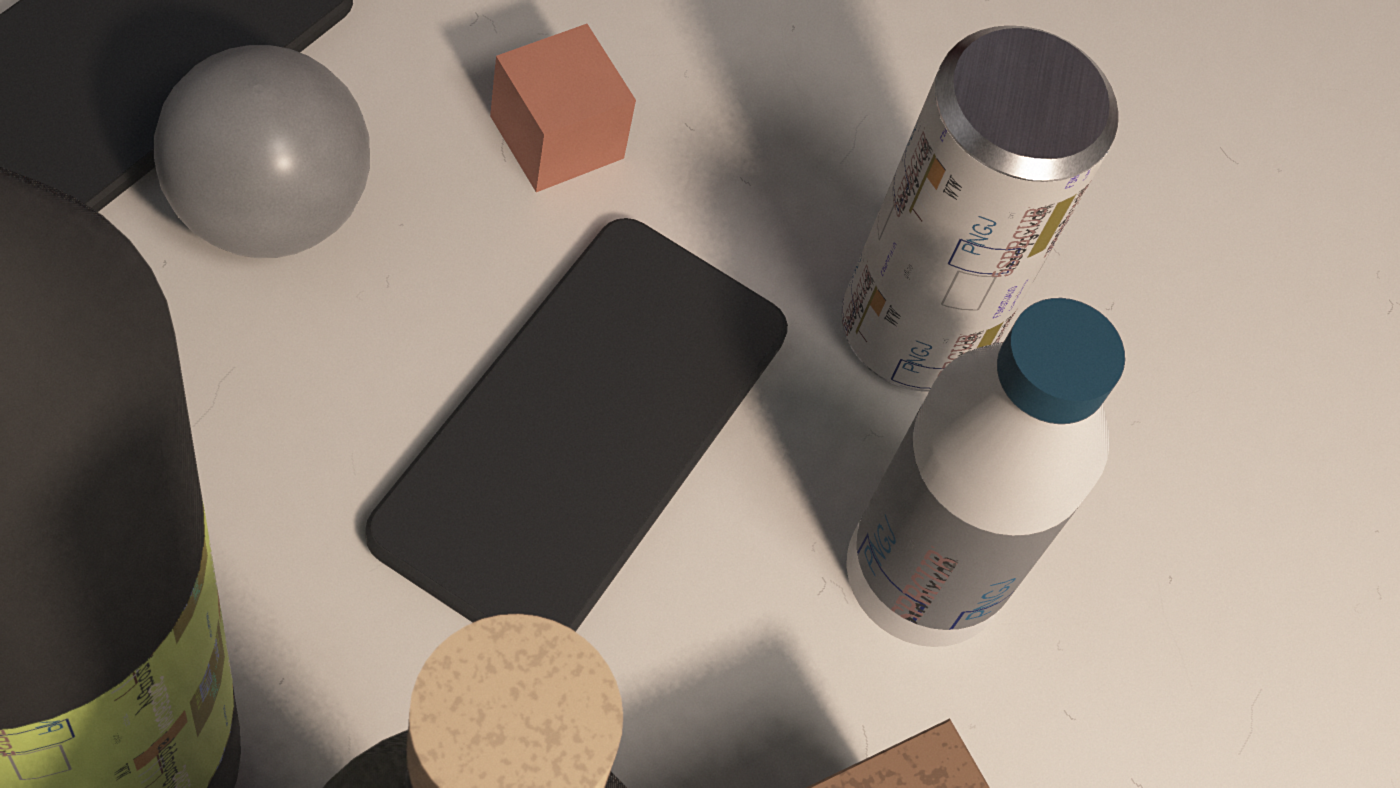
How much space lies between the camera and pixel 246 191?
0.603 m

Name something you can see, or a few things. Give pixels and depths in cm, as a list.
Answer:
- ball [262,151]: 60.1 cm
- phone [578,432]: 63.2 cm

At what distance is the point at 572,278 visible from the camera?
65.8 centimetres

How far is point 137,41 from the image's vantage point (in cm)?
67.5

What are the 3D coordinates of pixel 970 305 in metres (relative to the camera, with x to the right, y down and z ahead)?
(0.083, -0.027, 0.613)

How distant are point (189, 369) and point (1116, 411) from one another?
0.997 ft

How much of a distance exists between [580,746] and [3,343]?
125mm

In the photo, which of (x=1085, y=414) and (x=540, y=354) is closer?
(x=1085, y=414)

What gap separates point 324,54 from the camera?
0.694m

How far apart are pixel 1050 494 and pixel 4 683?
27.0 cm

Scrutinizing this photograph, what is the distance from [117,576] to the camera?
0.384 meters

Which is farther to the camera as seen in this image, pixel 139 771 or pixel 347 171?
pixel 347 171

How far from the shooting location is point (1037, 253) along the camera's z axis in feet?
1.950

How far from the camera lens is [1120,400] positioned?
0.677 m

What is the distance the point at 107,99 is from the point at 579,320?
0.569 ft

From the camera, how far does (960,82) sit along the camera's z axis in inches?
22.01

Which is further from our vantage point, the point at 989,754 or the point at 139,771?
the point at 989,754

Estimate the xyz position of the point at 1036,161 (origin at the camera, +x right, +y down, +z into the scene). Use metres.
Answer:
(0.092, -0.064, 0.551)
